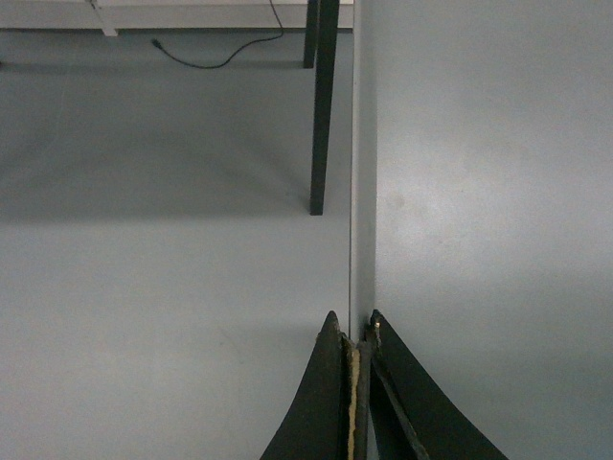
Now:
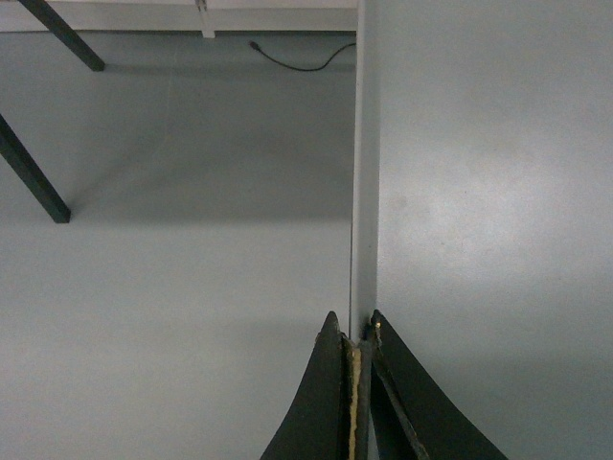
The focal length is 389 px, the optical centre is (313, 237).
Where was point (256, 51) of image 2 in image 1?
[157, 49]
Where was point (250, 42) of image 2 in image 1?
[151, 40]
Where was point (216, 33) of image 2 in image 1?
[118, 31]
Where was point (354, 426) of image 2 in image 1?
on the gripper
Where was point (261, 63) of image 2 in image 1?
[161, 61]
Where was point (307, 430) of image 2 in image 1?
on the gripper
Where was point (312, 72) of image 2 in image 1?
[212, 69]
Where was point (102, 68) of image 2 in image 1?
out of view
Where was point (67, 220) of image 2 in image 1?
out of view
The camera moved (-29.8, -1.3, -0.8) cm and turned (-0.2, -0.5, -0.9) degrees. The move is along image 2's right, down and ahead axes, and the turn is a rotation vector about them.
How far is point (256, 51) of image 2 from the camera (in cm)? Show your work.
In image 1: (157, 49)
Lens distortion: small
Corrected for the turn = (157, 49) rotated by (0.2, 0.5, 0.9) degrees = (164, 46)
Parallax in x = 164 - 256 = -92 px
Pixels from centre = 164 - 313 = -149 px
Depth = (focal length × move right - pixels from centre × move ahead) / parallax = (389 × (-29.8) - (-149) × (-0.8)) / (-92) = (-11592.2 - 119.2) / (-92) = -11711.4 / (-92) = 127.3 cm
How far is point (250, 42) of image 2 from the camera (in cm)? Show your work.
In image 1: (151, 40)
Lens distortion: small
Corrected for the turn = (151, 40) rotated by (0.2, 0.5, 0.9) degrees = (158, 37)
Parallax in x = 158 - 250 = -92 px
Pixels from centre = 158 - 313 = -155 px
Depth = (focal length × move right - pixels from centre × move ahead) / parallax = (389 × (-29.8) - (-155) × (-0.8)) / (-92) = (-11592.2 - 124) / (-92) = -11716.2 / (-92) = 127.4 cm
